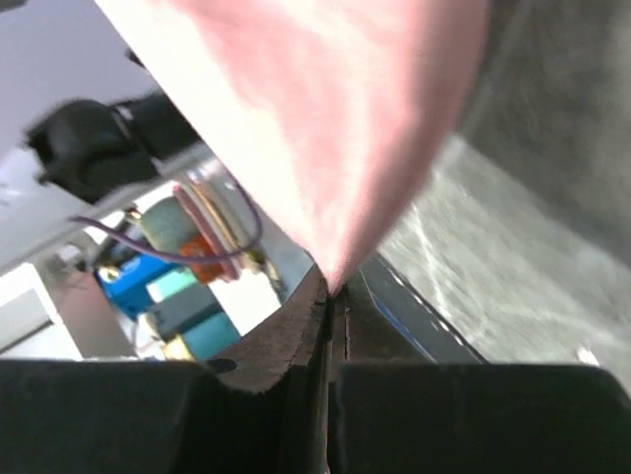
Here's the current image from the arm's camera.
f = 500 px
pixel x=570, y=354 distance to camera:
17.0 centimeters
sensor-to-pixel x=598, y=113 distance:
10.2 centimeters
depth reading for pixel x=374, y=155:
12.1 centimeters
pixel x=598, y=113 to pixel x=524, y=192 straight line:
4.1 centimeters
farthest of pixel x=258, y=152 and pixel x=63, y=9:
pixel x=63, y=9
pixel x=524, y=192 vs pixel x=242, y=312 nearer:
pixel x=524, y=192
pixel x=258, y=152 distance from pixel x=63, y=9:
65.2 centimeters
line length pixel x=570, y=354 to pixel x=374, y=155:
10.8 centimeters
